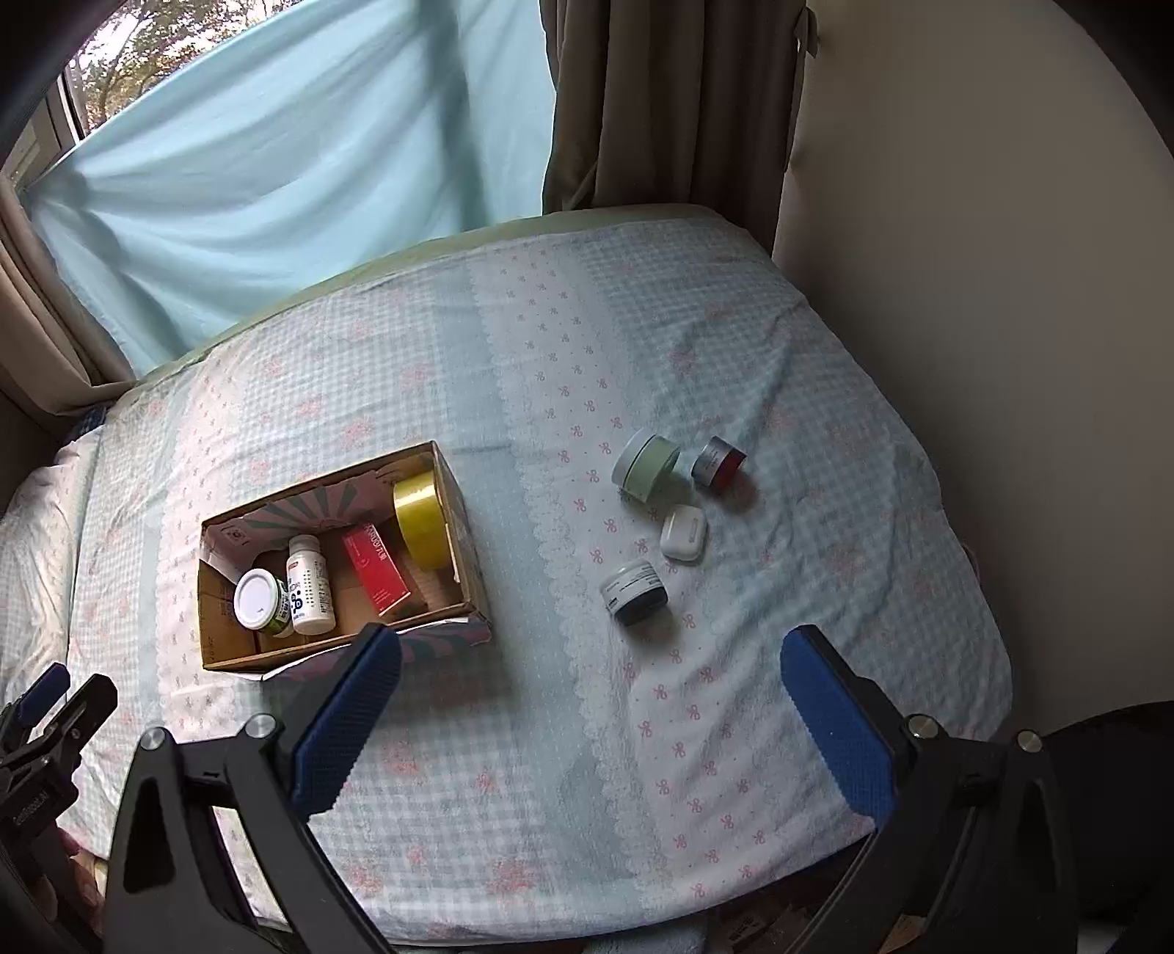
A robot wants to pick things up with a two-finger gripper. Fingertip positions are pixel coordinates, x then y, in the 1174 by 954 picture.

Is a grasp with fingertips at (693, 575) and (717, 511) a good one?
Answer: No

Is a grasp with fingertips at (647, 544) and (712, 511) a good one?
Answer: Yes

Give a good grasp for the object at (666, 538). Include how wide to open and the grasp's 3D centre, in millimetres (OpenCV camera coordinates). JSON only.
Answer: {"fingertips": [[674, 569], [696, 503]], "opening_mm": 80, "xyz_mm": [102, 34, 466]}

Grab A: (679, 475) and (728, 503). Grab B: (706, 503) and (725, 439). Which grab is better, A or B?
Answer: B

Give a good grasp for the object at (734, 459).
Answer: [[692, 456], [740, 486]]

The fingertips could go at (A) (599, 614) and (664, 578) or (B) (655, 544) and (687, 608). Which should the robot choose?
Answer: A

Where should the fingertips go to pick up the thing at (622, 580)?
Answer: [[598, 613], [665, 577]]

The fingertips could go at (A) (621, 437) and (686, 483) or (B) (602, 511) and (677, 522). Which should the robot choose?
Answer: A

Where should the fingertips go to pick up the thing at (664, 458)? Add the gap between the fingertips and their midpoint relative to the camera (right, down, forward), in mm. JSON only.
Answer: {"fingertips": [[609, 465], [681, 473]], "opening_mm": 75, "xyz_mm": [58, -36, 466]}

